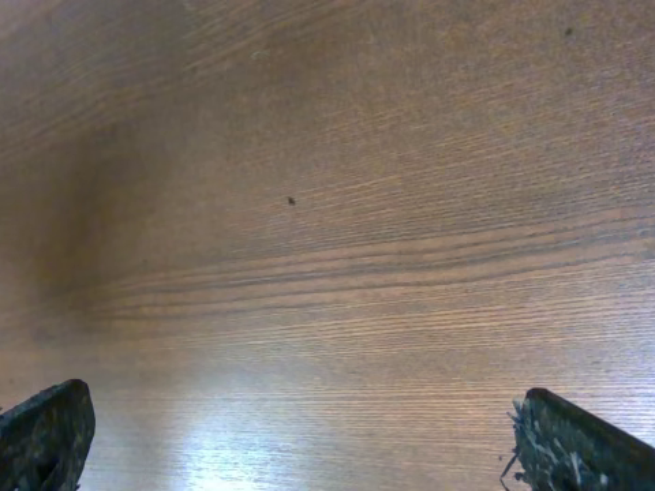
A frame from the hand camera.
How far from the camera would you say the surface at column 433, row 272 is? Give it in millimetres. 270mm.
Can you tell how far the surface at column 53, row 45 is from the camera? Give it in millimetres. 360mm.
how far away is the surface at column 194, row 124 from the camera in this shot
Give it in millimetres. 319mm.
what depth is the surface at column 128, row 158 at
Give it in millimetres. 345mm.
